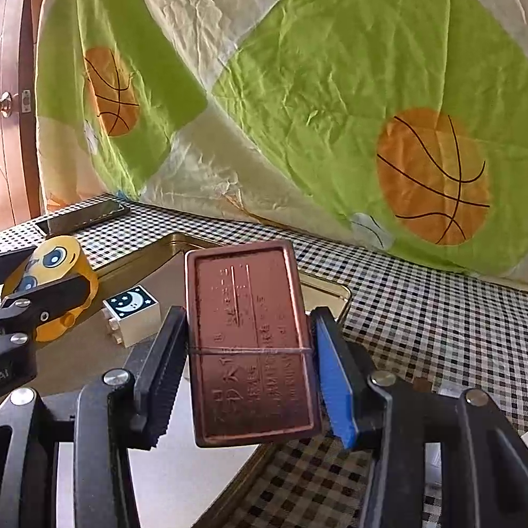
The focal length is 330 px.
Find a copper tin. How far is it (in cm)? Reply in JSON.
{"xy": [253, 383], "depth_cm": 9.7}
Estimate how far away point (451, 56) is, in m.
0.275
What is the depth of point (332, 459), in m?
0.164
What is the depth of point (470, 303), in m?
0.316
